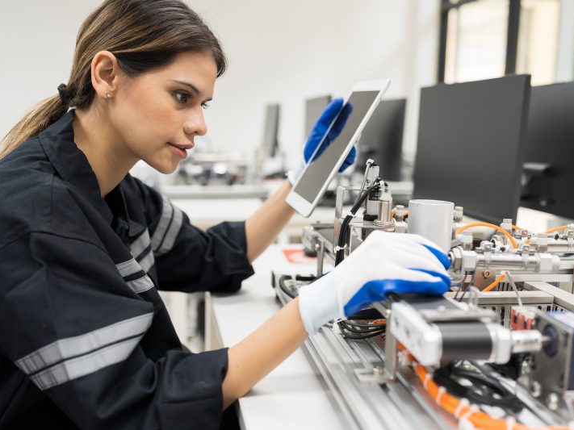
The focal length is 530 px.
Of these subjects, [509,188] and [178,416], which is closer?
[178,416]

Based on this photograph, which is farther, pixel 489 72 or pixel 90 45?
pixel 489 72

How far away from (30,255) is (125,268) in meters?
0.20

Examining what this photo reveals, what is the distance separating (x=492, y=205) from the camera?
52.6 inches

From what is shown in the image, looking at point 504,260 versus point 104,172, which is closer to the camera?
point 504,260

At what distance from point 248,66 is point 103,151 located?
4.01 meters

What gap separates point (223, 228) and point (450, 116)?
2.37 feet

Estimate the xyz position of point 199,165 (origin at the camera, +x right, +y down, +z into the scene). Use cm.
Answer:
(-54, -31, 331)

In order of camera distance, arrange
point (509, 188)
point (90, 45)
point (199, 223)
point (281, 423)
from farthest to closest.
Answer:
point (199, 223)
point (509, 188)
point (90, 45)
point (281, 423)

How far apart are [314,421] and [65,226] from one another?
47 centimetres

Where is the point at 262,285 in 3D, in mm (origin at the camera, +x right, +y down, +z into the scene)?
(-64, 187, 1410)

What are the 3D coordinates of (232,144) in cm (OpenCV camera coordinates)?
(-50, -66, 491)

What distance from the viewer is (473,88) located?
141 centimetres

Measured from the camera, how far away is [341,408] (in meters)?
0.77

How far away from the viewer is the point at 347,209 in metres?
1.21

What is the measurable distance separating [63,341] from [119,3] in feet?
2.06

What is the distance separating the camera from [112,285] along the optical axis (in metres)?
0.81

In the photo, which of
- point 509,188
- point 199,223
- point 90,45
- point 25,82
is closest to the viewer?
point 90,45

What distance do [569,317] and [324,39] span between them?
4.61 meters

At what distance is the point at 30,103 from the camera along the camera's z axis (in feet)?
15.1

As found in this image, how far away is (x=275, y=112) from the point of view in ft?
12.6

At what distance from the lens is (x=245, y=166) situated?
337 cm

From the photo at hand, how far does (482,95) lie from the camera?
1371 millimetres
